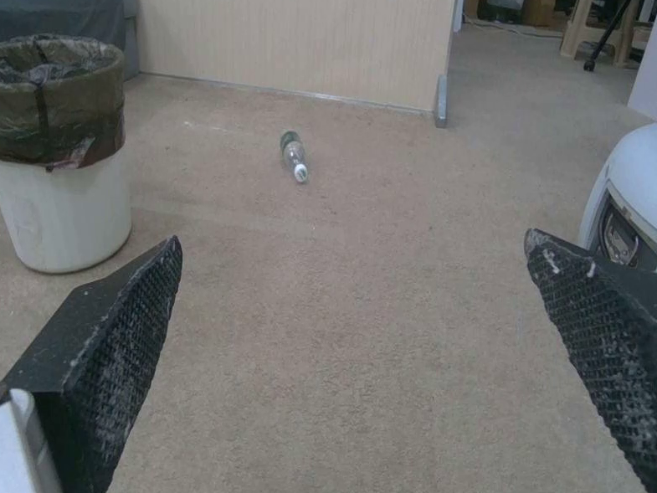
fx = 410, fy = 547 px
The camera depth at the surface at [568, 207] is 41 inches.
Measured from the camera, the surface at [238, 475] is 16 inches away.
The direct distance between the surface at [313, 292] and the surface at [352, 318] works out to 3 inches.
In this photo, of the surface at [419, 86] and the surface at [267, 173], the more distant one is the surface at [419, 86].
